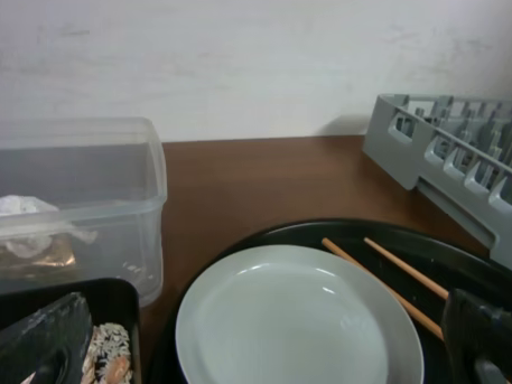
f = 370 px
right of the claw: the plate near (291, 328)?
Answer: yes
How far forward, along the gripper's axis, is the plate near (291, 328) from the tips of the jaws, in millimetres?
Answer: 146 mm in the pointing direction.
